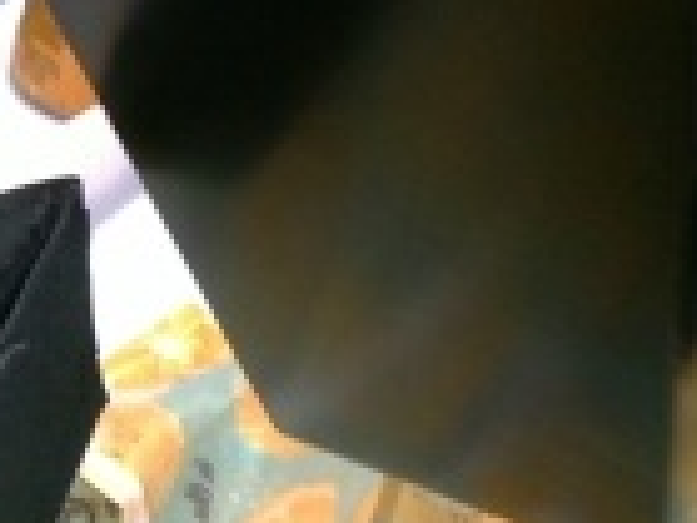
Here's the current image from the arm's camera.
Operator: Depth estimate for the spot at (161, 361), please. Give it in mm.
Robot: 272 millimeters
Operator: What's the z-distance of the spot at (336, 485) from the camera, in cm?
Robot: 20.6 centimeters
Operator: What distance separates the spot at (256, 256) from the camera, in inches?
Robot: 5.2 inches
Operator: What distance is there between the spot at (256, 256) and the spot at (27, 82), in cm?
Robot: 28.0 centimeters
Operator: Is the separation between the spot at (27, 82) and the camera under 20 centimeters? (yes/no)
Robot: no
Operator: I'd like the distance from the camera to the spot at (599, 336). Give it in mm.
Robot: 114 millimeters
